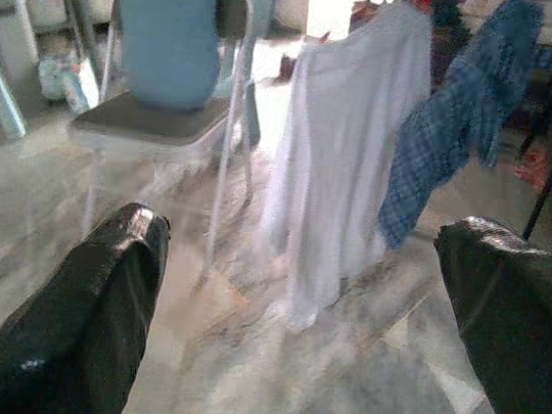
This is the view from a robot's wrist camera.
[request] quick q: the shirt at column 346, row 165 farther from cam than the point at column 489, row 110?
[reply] yes
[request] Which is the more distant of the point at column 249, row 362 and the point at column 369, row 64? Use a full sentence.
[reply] When the point at column 249, row 362 and the point at column 369, row 64 are compared by camera distance, the farther is the point at column 249, row 362.
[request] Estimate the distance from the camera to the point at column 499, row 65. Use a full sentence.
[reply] From where the picture was taken, the point at column 499, row 65 is about 64.7 centimetres away.
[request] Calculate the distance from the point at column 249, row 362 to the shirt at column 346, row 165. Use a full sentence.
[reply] distance from the point at column 249, row 362 to the shirt at column 346, row 165 is roughly 48.9 centimetres
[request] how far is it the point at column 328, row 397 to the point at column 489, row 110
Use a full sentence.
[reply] The distance from the point at column 328, row 397 to the point at column 489, row 110 is 63.9 centimetres.
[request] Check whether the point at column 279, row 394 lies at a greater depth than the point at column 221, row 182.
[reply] no
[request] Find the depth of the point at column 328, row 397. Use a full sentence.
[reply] The point at column 328, row 397 has a depth from the camera of 87.1 centimetres.
